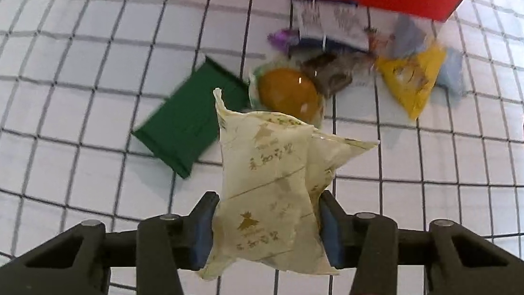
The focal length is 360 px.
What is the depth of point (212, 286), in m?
0.217
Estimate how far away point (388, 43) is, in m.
0.314
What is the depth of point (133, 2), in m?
0.300
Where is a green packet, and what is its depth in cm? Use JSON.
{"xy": [181, 129], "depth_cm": 24.7}
